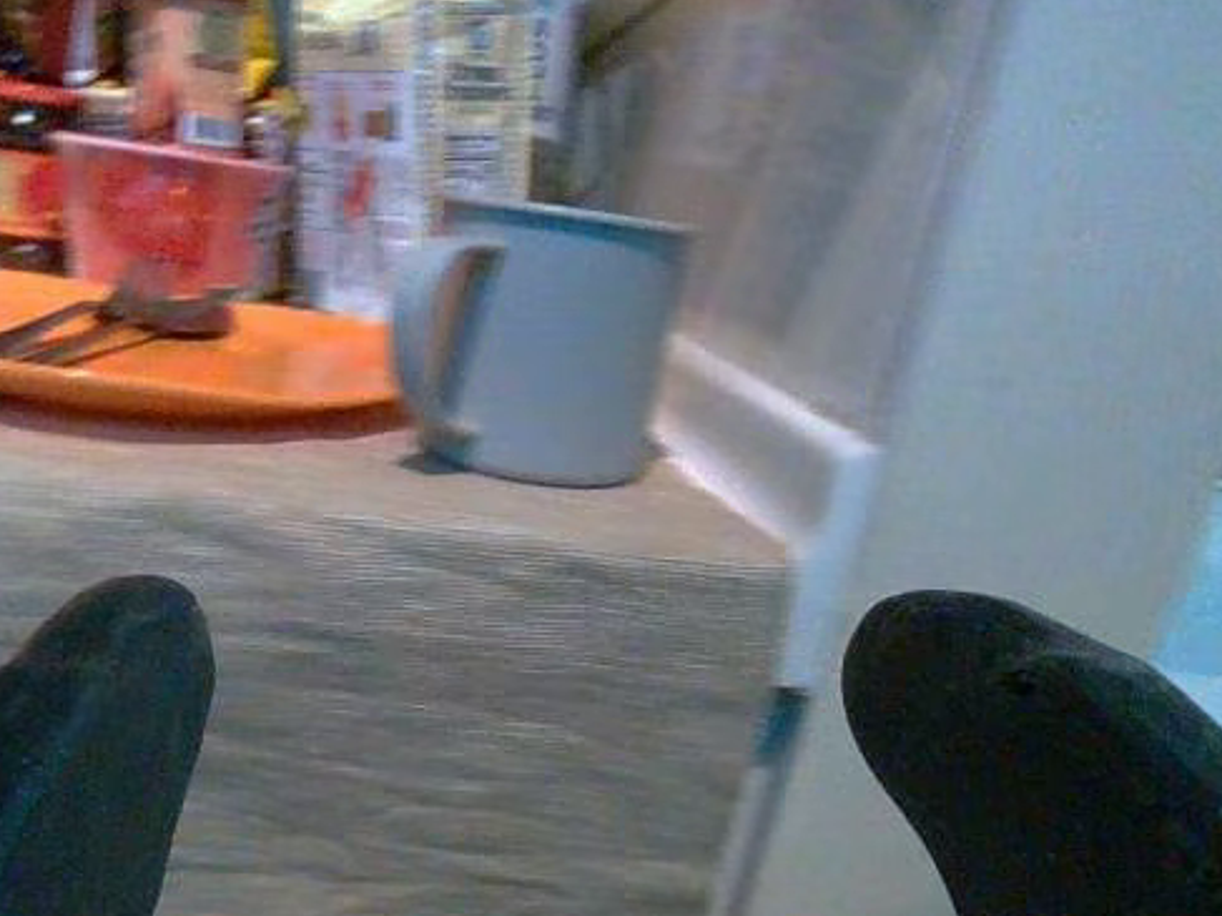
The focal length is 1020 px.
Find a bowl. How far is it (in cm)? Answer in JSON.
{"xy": [189, 212], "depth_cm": 51.8}
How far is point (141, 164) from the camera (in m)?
0.502
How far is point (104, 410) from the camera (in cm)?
28.7
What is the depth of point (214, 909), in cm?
29.4
